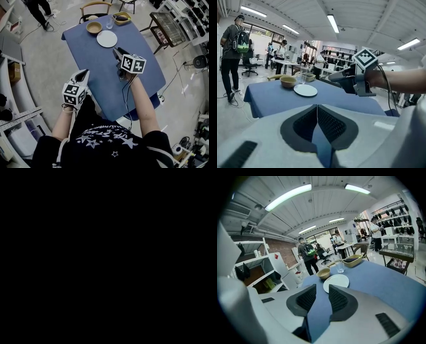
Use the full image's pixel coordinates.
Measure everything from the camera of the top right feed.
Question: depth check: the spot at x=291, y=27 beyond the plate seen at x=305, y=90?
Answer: yes

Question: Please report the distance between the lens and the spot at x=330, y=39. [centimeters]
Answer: It's 373.8 cm away.

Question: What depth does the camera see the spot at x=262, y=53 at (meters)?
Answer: 2.979 m or so.

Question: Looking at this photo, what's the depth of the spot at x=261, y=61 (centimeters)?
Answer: Maybe 302.7 cm.

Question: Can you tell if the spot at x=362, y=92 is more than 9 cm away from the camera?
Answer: yes

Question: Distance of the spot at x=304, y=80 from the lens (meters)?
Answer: The depth is 0.512 m.

